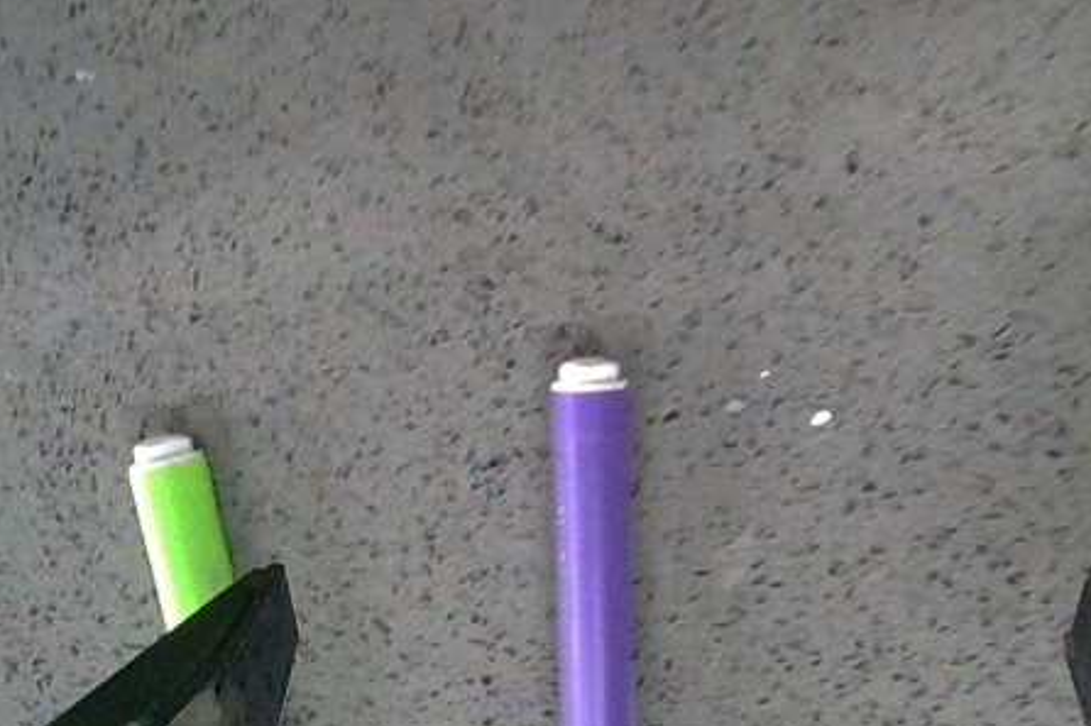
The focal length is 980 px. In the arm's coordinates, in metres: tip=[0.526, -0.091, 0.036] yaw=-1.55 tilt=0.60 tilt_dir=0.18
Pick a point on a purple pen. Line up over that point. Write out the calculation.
Purple pen: pixel (593, 426)
Going straight down, the gripper lands at: (674, 539)
Offset right in the picture: about -0.017 m
Offset up in the picture: about 0.022 m
Picture right, in the arm's axes = (cos(yaw), sin(yaw)) = (cos(-1.55), sin(-1.55)) = (0.021, -1.000)
Picture up, in the arm's axes = (-sin(yaw), cos(yaw)) = (1.000, 0.021)
Move = offset right * picture right + offset up * picture up = -0.017 * (0.021, -1.000) + 0.022 * (1.000, 0.021) = (0.022, 0.017) m
Goal = tip + move = (0.526, -0.091) + (0.022, 0.017) = (0.548, -0.074) m
Length of the move = sqrt(0.022^2 + 0.017^2) = 0.028 m
Lined up before the move (within 0.02 m)? 0.028 >= 0.02, so no
